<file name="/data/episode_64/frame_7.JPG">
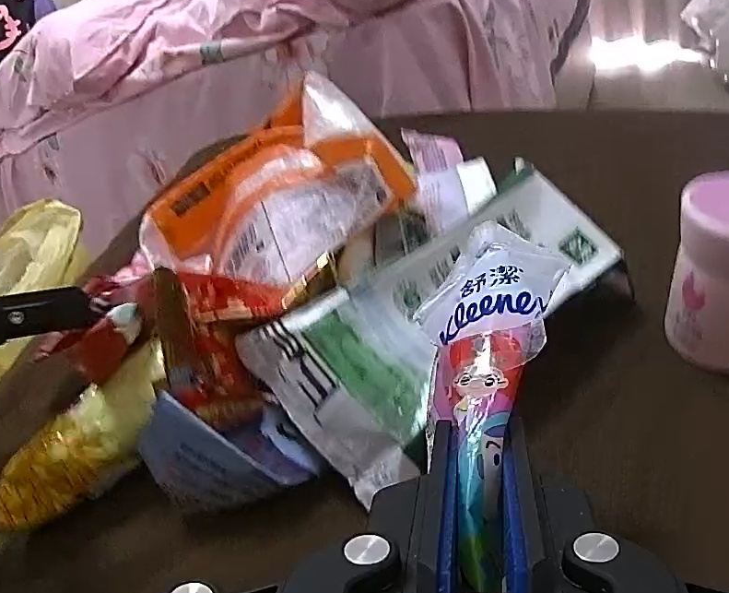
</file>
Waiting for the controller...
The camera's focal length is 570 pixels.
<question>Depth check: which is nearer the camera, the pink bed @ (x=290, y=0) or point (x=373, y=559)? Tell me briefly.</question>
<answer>It's point (x=373, y=559).</answer>
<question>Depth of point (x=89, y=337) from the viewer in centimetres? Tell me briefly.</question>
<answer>Close to 22.5 cm.</answer>
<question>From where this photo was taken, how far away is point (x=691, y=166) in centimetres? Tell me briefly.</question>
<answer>Roughly 33.4 cm.</answer>
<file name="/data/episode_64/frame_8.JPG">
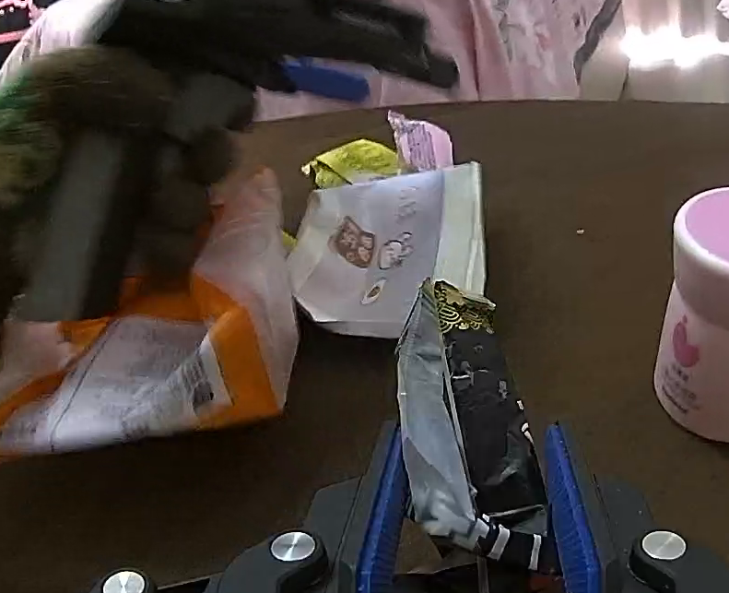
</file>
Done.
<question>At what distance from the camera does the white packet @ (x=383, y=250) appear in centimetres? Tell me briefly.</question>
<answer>Its depth is about 23.8 cm.</answer>
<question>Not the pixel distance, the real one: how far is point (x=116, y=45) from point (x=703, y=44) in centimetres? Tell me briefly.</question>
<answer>About 222.0 cm.</answer>
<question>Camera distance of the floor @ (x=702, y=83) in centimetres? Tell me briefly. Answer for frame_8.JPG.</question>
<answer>148.4 cm, roughly.</answer>
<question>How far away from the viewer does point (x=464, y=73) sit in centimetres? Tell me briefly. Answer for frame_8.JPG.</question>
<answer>It's roughly 53.1 cm from the lens.</answer>
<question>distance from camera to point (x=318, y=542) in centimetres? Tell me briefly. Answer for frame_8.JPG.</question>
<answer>It's roughly 8.0 cm from the lens.</answer>
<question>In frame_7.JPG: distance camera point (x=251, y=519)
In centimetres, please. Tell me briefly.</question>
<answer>Approximately 20.3 cm.</answer>
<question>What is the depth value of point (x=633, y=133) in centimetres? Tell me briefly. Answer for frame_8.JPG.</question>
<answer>The camera is 32.9 cm from point (x=633, y=133).</answer>
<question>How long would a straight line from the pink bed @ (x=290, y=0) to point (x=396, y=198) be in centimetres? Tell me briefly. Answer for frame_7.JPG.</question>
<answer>43.1 cm</answer>
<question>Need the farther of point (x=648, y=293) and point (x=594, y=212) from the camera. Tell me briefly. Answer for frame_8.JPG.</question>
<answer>Point (x=594, y=212) is farther.</answer>
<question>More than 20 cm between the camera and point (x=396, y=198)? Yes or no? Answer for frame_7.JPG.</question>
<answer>yes</answer>
